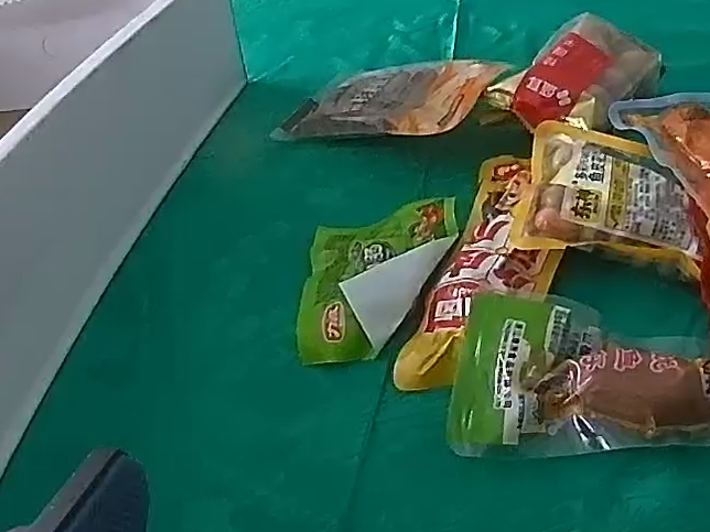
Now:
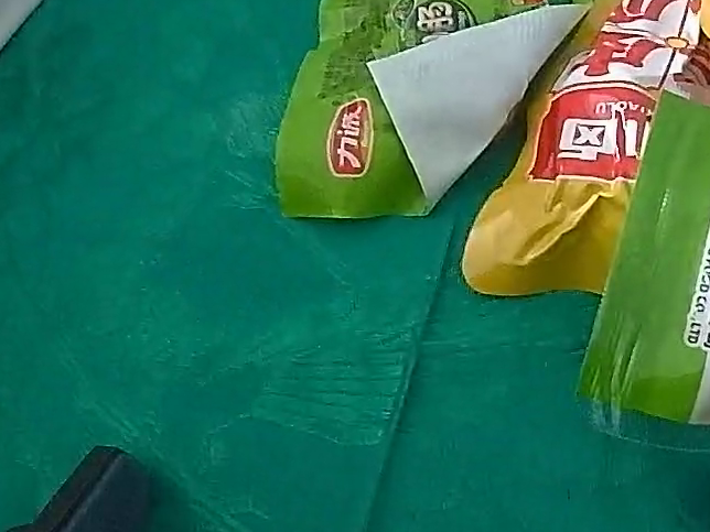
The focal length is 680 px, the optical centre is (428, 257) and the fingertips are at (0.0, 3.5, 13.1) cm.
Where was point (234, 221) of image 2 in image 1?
[275, 371]
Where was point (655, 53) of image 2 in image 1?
[487, 259]
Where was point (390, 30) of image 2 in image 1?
[350, 263]
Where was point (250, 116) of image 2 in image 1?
[279, 317]
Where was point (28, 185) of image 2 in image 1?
[148, 358]
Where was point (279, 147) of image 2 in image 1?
[297, 331]
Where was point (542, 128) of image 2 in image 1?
[429, 307]
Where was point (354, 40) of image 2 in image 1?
[331, 270]
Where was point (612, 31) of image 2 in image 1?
[466, 249]
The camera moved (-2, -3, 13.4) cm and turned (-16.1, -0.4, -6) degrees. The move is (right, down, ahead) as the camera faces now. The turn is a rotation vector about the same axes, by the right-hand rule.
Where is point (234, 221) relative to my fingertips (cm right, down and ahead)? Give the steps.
Match in image 1: (275, 371)
Lens distortion: small
With the camera's turn undone = (275, 371) rotated by (16.1, 0.4, 6) degrees = (280, 163)
Shift in y = 163 - 221 = -58 px
Pixels from centre = 163 - 257 = -94 px
Depth = (focal length * move down - pixels from centre * move ahead) / shift = (680 * (-3) - (-94) * 13.4) / (-58) = (-2040 - (-1259.6)) / (-58) = -780.4 / (-58) = 13.5 cm
Right of the camera = (x - centre x) * depth / focal length = (234 - 428) * 13.5 / 680 = -3.9 cm
Down from the camera = (y - centre y) * depth / focal length = (221 - 257) * 13.5 / 680 = -0.7 cm
From the fingertips = (right, down, depth) - fingertips = (-3.9, -0.7, 13.5) - (0.0, 3.5, 13.1) = (-3.9, -4.2, 0.4) cm
Would the fingertips close on that exact spot? no
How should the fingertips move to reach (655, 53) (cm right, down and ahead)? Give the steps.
Match in image 1: (487, 259)
Lens distortion: too large to triangulate
Depth by eye ~ 14.1 cm
Right of the camera ~ 5.1 cm
Down from the camera ~ -4.6 cm
From the fingertips = (right, down, depth) - fingertips = (5.1, -4.6, 14.1) - (0.0, 3.5, 13.1) = (5.1, -8.1, 1.0) cm
Would the fingertips close on that exact spot? no
